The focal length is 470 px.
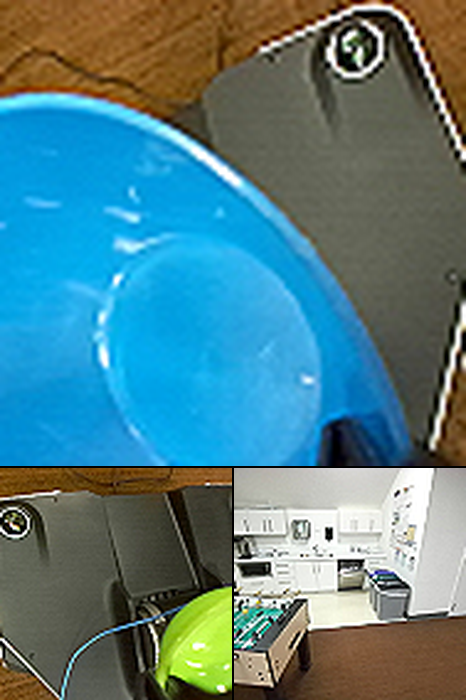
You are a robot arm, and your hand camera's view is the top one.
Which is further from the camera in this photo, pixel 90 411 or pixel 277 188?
pixel 277 188

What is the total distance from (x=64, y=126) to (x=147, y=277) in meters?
0.073

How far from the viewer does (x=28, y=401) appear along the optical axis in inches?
7.28

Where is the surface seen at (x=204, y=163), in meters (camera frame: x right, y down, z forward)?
(-0.007, -0.017, 0.115)

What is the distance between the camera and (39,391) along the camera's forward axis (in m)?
0.187

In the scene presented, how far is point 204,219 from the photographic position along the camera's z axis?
0.537ft

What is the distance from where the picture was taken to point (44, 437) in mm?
181

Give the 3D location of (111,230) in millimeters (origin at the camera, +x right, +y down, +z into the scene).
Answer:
(-45, -1, 181)

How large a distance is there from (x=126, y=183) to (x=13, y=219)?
4.5cm

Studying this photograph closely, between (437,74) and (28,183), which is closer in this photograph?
(28,183)

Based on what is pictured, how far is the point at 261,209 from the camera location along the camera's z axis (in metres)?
0.112

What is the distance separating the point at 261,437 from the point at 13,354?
0.098m

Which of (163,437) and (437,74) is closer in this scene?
(163,437)

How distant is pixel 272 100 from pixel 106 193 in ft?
1.155

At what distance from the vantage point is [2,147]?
14.5cm

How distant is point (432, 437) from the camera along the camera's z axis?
36.2cm

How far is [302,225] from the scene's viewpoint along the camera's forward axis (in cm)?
44.8

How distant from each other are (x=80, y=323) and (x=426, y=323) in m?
0.286

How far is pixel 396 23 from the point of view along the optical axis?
1.437ft

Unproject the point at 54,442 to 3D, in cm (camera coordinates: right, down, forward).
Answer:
(-6.5, 7.7, 18.1)

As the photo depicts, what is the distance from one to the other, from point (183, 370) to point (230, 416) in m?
0.025
